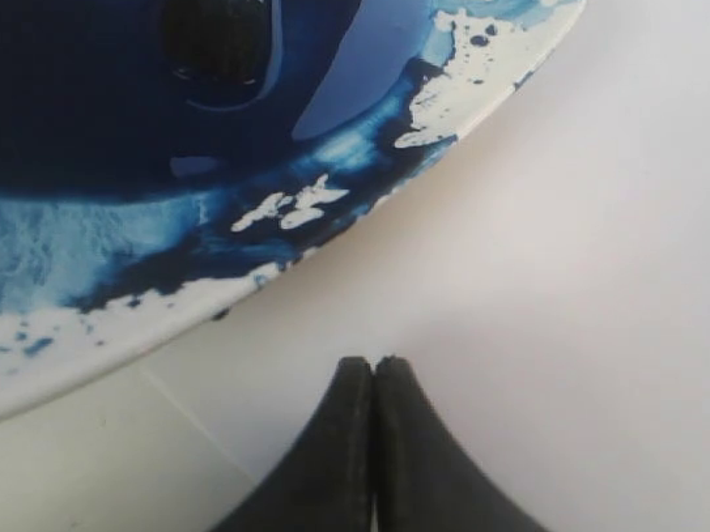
viewer distance to the surface at (688,460): 162 mm
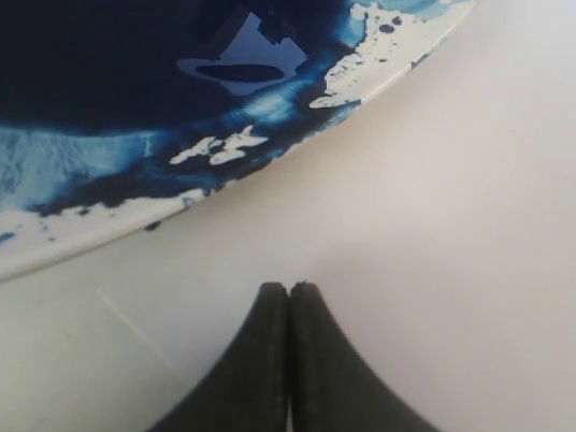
viewer distance to the surface at (199,259): 130 mm
